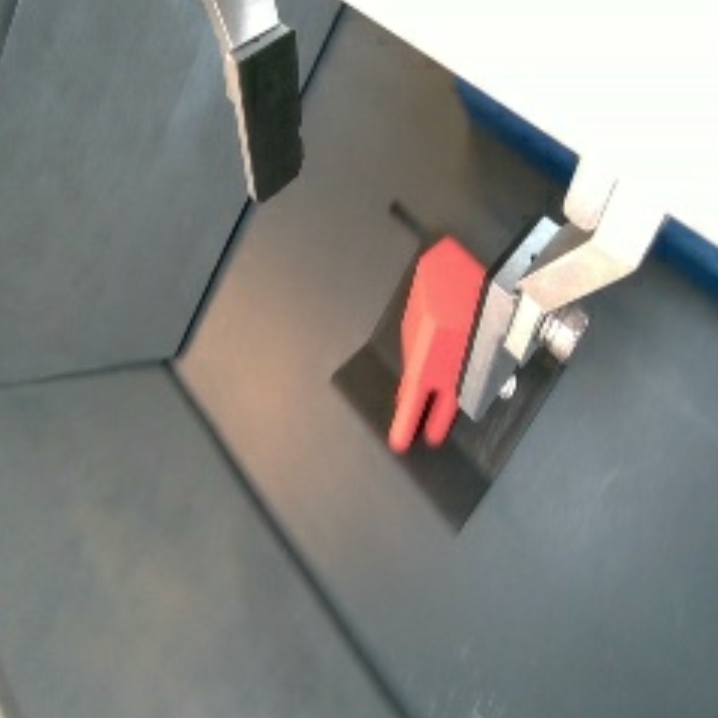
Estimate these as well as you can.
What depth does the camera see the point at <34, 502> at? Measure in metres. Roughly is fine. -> 0.39
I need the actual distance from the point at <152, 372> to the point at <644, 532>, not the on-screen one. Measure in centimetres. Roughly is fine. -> 42
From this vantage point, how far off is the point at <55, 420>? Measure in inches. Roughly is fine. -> 17
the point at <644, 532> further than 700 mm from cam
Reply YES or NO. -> NO
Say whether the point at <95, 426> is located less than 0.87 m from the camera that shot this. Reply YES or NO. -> YES
